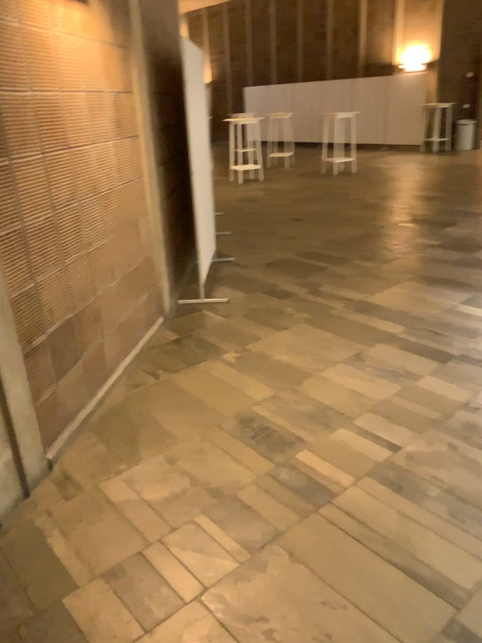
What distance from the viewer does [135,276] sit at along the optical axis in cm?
343

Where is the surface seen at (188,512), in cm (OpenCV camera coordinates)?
(-21, 77, 211)

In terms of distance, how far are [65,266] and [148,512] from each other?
120cm

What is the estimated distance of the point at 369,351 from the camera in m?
3.35

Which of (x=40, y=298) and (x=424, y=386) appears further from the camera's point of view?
(x=424, y=386)

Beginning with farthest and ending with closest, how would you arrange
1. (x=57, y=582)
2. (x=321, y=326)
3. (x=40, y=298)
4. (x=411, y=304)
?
(x=411, y=304) > (x=321, y=326) > (x=40, y=298) > (x=57, y=582)

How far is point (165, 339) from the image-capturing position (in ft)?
12.0

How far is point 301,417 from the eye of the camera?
106 inches

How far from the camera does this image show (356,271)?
486 cm

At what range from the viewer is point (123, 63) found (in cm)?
314

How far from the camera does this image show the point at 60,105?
2449 millimetres

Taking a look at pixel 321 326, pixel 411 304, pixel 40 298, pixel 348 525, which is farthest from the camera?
pixel 411 304

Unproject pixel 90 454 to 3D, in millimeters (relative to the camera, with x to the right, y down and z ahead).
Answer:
(-712, 633, 2498)

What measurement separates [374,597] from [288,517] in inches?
17.6

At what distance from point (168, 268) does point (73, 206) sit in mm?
1586

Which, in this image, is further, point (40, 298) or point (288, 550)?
point (40, 298)

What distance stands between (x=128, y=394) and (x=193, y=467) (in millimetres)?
793

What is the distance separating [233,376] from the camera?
3139 millimetres

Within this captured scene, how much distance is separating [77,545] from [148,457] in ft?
1.80

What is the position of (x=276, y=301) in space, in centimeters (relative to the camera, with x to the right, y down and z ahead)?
(27, -15, 426)

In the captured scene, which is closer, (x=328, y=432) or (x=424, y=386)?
(x=328, y=432)

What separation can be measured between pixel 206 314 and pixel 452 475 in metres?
2.28

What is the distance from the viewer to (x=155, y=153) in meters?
3.97
